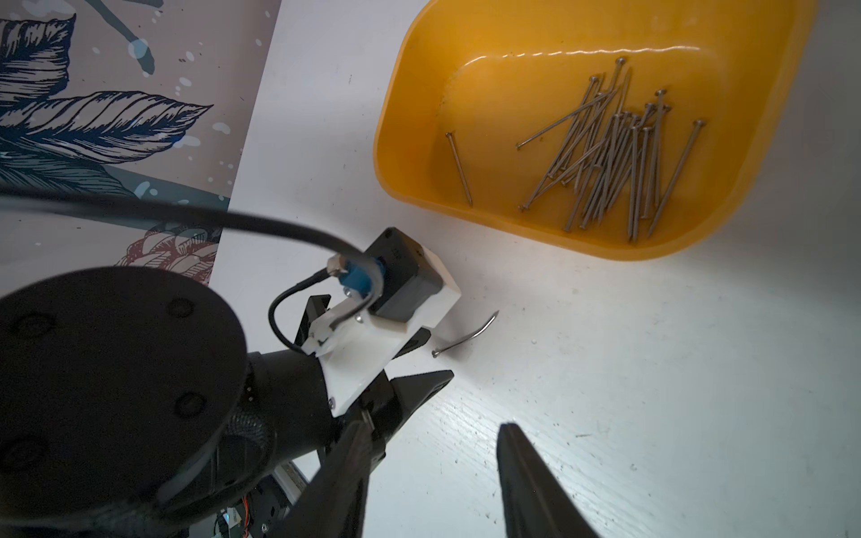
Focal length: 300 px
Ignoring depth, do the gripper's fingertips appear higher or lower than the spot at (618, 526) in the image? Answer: Higher
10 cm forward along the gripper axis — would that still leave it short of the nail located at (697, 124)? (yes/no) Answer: Yes
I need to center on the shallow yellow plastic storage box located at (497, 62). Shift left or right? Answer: Right
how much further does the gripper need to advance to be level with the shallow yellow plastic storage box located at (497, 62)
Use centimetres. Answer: Roughly 26.2 cm
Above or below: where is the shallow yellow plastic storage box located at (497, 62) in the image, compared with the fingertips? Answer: Above
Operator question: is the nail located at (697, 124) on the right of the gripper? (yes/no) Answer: Yes
